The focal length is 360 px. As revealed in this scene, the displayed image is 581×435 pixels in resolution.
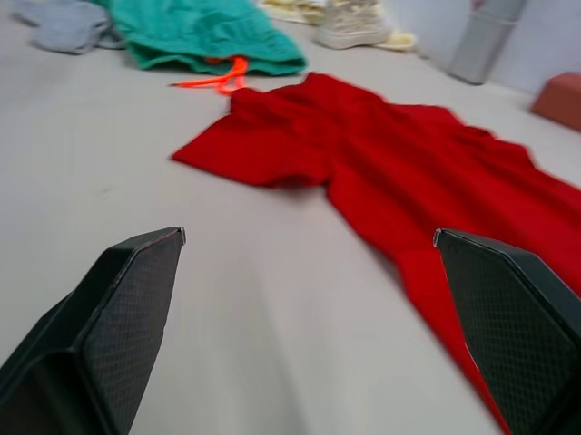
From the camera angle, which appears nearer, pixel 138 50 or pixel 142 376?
pixel 142 376

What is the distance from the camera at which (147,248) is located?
75 millimetres

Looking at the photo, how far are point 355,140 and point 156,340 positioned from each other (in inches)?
11.14

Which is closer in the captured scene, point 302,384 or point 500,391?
point 500,391

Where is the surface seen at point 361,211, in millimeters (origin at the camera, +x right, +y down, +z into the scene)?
(52, -1, 265)

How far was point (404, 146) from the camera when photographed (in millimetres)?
345

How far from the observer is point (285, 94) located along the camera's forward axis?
0.385 metres

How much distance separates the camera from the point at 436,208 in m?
0.274

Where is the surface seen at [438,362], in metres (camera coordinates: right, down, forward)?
(0.072, 0.073, 0.174)

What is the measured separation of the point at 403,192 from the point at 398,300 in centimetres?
10.7

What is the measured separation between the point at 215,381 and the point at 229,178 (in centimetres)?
15.9

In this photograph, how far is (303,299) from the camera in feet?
0.632

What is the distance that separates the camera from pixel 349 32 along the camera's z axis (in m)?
0.651

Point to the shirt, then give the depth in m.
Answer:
[399, 181], 0.291 m

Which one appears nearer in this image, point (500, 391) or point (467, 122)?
point (500, 391)

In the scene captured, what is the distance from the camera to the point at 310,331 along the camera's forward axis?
0.178 m

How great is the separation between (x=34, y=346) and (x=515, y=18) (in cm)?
75.5

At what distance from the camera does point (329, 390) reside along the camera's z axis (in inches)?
6.09
